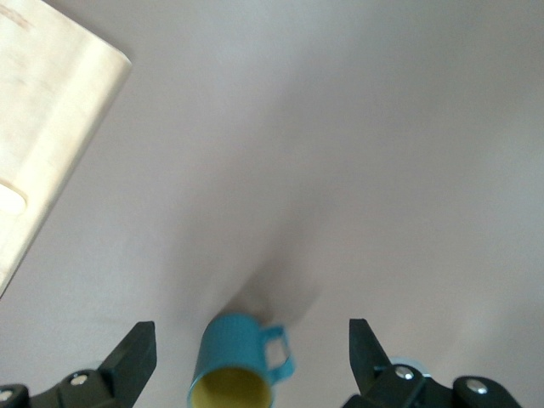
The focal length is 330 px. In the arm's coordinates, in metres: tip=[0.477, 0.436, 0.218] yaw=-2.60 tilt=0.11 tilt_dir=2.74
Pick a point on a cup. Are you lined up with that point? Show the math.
Cup: at (222, 357)
Spot straight below the gripper: (250, 218)
Offset right in the image: about -0.030 m
Offset up in the image: about -0.112 m
Image right, in the arm's axes = (cos(yaw), sin(yaw)) = (cos(-2.60), sin(-2.60)) = (-0.857, -0.516)
Image up, in the arm's axes = (-sin(yaw), cos(yaw)) = (0.516, -0.857)
Move = offset right * image right + offset up * image up = -0.030 * (-0.857, -0.516) + (-0.112) * (0.516, -0.857) = (-0.032, 0.111) m
Goal = tip + move = (0.477, 0.436) + (-0.032, 0.111) = (0.445, 0.547) m
Distance to move = sqrt((-0.032)^2 + 0.111^2) = 0.116 m
Lined up (within 0.02 m)? 0.116 >= 0.02, so no
